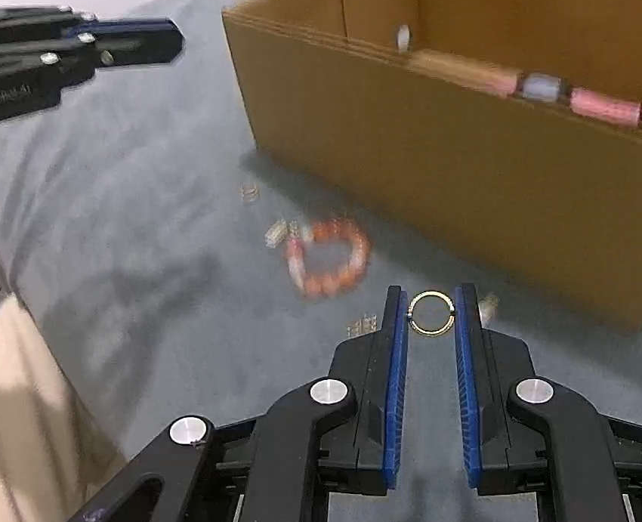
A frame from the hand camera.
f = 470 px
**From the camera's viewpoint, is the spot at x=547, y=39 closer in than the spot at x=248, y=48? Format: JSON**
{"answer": false}

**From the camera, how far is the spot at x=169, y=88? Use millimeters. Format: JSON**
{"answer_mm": 474}

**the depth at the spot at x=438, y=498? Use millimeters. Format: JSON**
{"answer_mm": 170}

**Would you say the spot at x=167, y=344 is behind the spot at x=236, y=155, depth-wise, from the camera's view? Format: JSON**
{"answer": false}

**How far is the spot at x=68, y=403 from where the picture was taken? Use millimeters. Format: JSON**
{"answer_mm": 244}

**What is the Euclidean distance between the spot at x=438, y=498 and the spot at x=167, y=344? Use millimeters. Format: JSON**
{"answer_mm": 162}

